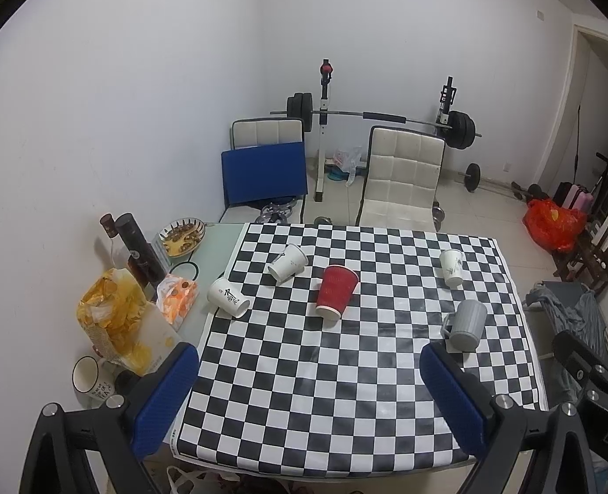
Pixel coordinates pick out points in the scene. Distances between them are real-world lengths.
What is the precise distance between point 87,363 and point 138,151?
607 mm

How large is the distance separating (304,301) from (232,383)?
26.6 centimetres

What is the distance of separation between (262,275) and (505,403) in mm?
683

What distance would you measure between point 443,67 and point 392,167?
1.381 m

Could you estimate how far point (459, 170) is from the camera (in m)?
2.388

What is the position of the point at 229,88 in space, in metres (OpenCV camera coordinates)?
(-0.411, -0.882, 1.274)

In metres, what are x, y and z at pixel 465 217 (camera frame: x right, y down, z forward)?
(1.386, -0.276, 2.020)

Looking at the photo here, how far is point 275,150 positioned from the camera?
4.411 ft

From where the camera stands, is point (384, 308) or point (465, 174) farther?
point (465, 174)

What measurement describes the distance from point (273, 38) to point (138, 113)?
1700 millimetres

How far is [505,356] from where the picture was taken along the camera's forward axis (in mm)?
506

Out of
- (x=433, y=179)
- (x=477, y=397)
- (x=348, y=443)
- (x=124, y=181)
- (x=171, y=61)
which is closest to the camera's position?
(x=477, y=397)

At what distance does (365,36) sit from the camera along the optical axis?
5.357 ft

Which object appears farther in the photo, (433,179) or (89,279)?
(433,179)

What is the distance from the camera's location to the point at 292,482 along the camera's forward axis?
811 mm

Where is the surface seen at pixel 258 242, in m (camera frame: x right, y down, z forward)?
(-0.137, -0.015, 0.810)

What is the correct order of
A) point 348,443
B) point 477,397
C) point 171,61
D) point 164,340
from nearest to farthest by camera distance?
point 477,397 → point 348,443 → point 164,340 → point 171,61

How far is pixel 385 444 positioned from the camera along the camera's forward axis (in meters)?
0.407

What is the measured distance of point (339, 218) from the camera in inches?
78.66

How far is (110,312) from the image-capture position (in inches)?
14.12

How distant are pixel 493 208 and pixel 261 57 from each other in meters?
2.458

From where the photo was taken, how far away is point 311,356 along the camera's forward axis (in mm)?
557

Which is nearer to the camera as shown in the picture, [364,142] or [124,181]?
[124,181]
